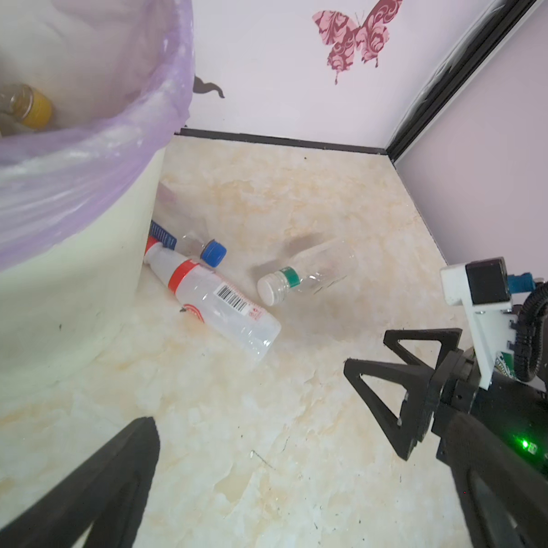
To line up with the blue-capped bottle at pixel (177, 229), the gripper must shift left.
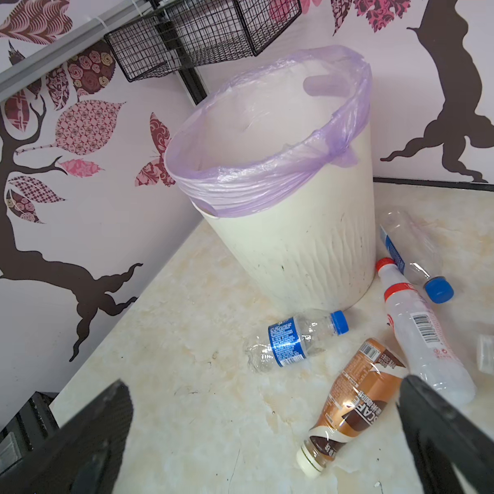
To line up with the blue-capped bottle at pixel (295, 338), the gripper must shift right.
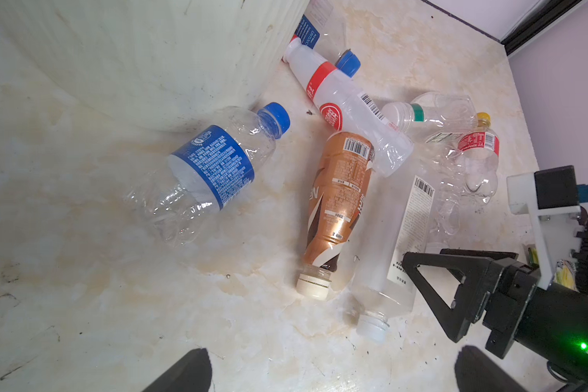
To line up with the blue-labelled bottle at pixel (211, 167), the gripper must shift left.
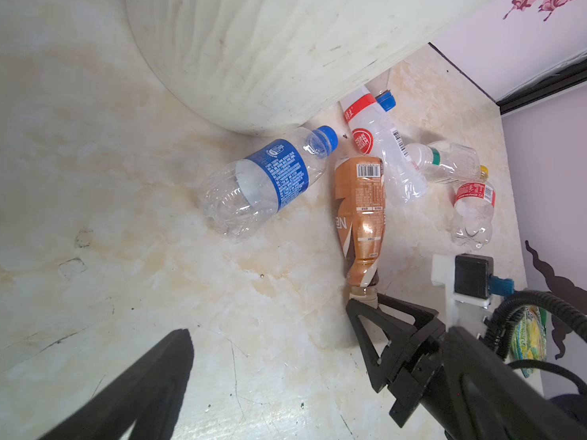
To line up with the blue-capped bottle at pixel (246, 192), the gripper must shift left.
